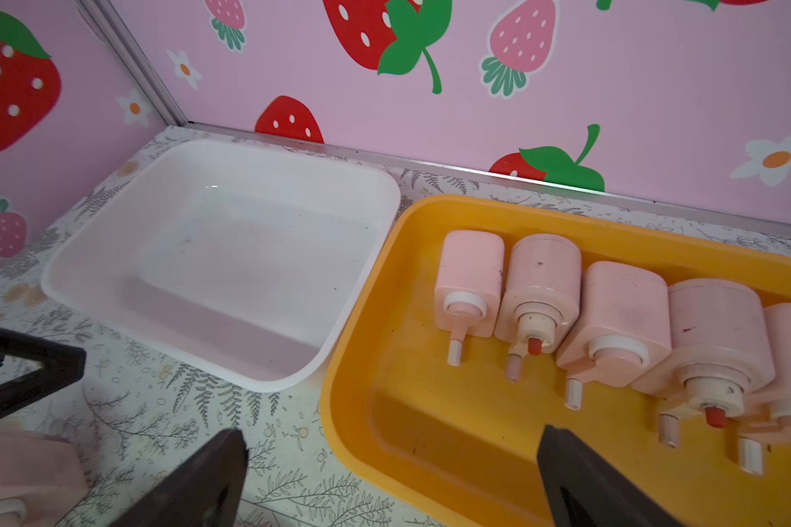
How far does the orange box near (351,365) sit from the gripper fingertips? Roughly is fine. Tell me briefly.
=> 166 millimeters.
fingertips to the white box near (47,284), forward component along the approach axis only? Roughly is fine. Tell me briefly.
=> 218 millimeters or so.
Does the white box near (47,284) appear on the right-hand side relative to the gripper?
=> No.
